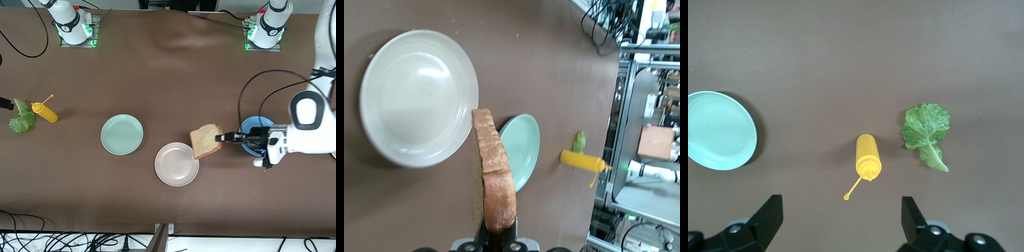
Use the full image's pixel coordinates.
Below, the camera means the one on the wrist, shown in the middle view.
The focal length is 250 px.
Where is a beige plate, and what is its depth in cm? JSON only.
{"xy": [377, 125], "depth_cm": 31.8}
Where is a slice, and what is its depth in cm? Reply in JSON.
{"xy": [496, 179], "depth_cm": 13.4}
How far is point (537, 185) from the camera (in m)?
0.812
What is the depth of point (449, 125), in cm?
42.7
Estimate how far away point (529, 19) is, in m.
0.587
